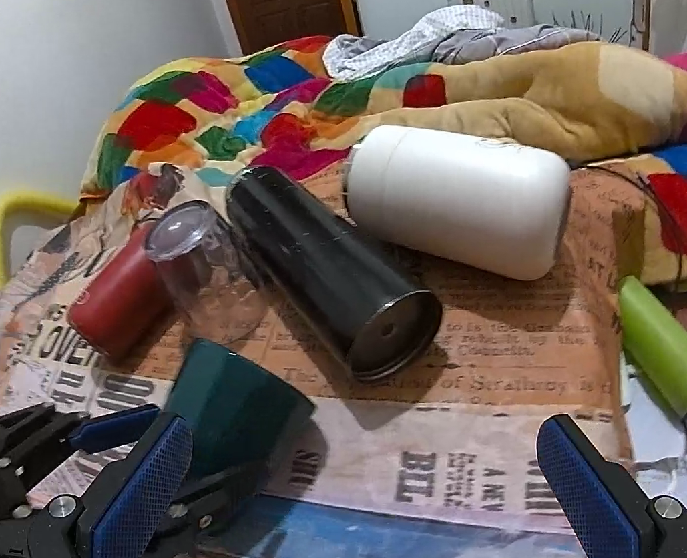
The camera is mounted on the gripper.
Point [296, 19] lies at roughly 93 inches from the camera.
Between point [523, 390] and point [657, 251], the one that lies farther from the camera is point [657, 251].
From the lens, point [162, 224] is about 10 inches away.
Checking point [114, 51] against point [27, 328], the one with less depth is point [27, 328].
